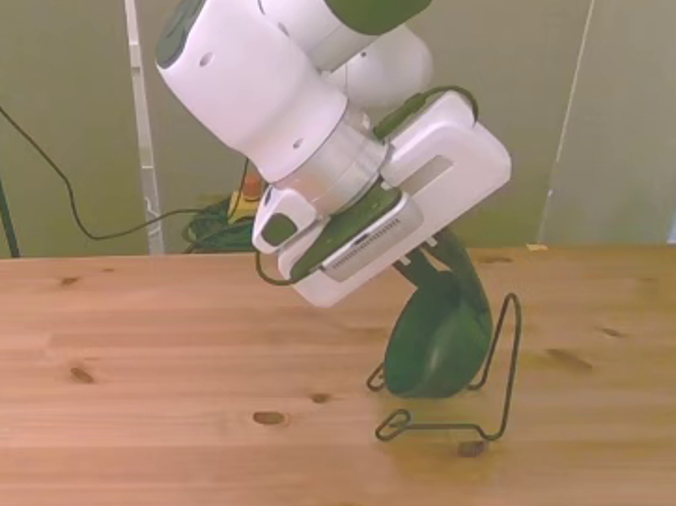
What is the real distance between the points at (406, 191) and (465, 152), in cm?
5.2
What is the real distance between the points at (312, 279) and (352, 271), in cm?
3.4
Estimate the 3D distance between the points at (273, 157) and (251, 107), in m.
0.04
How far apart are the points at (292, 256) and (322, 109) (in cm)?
13.1
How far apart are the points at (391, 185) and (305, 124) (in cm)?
8.8
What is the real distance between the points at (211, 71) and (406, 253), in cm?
21.8
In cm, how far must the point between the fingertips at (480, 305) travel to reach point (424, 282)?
6.0
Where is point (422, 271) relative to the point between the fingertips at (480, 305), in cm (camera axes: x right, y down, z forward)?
-5.7, -2.8, -2.7
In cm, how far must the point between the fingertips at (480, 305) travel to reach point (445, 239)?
8.3
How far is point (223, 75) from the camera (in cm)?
49.6
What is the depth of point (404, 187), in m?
0.56
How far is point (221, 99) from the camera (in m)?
0.51
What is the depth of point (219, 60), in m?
0.49
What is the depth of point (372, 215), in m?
0.58
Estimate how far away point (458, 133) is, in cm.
52.2
